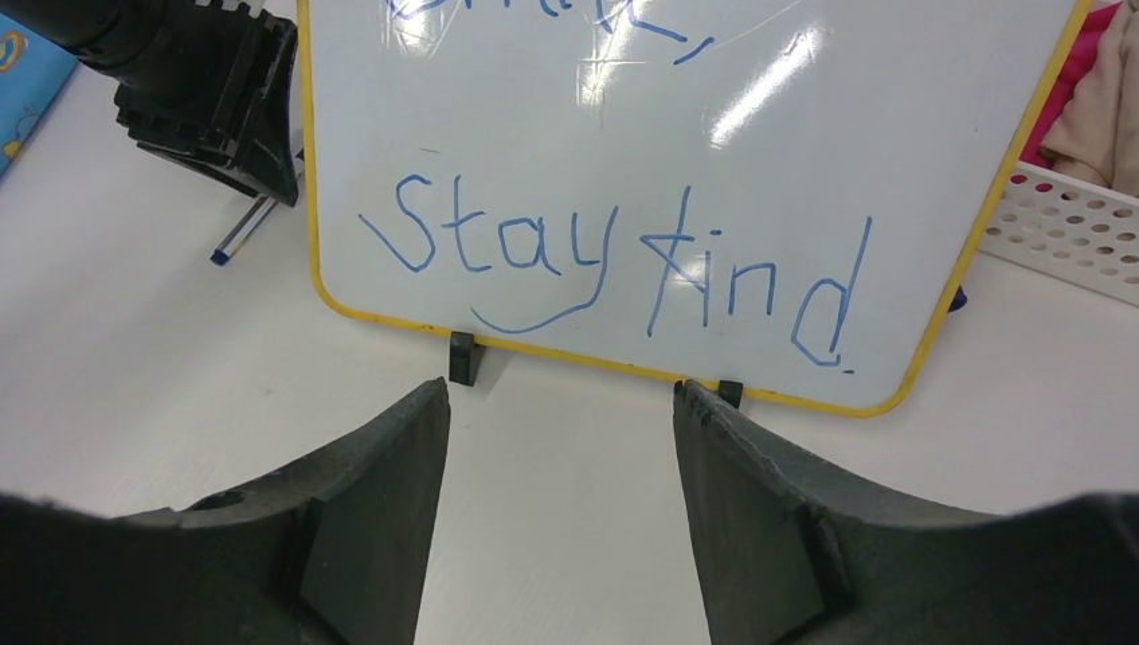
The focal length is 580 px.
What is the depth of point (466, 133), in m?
0.295
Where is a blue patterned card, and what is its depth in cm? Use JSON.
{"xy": [36, 66], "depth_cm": 46.7}
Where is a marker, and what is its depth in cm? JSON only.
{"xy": [262, 207], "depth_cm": 42.1}
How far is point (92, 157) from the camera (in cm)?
44.1
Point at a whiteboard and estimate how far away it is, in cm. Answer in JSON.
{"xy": [662, 188], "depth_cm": 29.2}
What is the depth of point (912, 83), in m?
0.257
